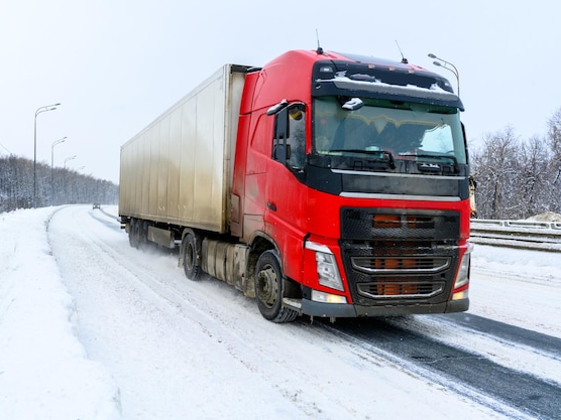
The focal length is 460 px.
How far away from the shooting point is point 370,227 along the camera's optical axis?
5.01 m

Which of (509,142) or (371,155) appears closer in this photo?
(371,155)

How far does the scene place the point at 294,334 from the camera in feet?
17.8

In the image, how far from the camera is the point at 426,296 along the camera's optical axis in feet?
17.1

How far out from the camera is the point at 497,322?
6.22 m

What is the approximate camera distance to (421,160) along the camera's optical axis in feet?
17.4

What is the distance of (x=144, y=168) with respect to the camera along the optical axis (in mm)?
14187

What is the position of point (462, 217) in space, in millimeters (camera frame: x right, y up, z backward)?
(2108, -82, -5421)

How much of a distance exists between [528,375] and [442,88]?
342 cm

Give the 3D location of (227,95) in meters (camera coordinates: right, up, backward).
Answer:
(-0.84, 1.82, -7.34)

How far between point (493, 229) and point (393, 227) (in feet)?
49.2

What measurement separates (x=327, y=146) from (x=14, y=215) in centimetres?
3299

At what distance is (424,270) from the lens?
17.0 ft

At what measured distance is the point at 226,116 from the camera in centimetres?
736

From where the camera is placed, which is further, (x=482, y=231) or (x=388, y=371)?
(x=482, y=231)

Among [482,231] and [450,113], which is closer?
[450,113]

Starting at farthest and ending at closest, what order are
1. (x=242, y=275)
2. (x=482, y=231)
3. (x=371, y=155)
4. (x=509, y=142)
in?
(x=509, y=142) → (x=482, y=231) → (x=242, y=275) → (x=371, y=155)

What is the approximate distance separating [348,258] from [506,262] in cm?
1029

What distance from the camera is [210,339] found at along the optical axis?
508cm

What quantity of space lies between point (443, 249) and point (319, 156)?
175 cm

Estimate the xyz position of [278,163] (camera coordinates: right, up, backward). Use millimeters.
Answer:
(-20, 574, -5743)

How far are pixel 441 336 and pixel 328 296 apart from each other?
1.57 m

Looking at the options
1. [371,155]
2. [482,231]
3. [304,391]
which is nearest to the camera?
[304,391]
